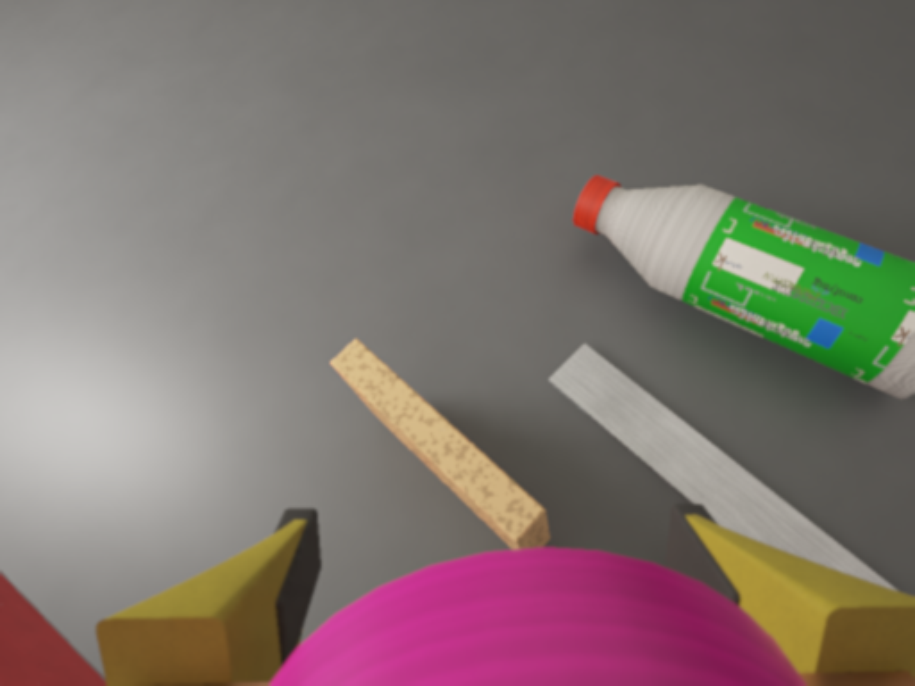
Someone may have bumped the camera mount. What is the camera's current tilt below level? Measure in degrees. 62°
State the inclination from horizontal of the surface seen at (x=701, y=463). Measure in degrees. 0°
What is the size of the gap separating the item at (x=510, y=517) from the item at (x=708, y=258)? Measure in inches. 5.1 inches
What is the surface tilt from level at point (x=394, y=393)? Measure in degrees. 0°
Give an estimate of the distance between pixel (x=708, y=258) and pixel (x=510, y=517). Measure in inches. 6.2 inches
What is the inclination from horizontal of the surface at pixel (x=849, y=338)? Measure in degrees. 61°
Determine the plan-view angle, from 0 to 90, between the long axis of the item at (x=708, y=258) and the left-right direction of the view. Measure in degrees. 35°
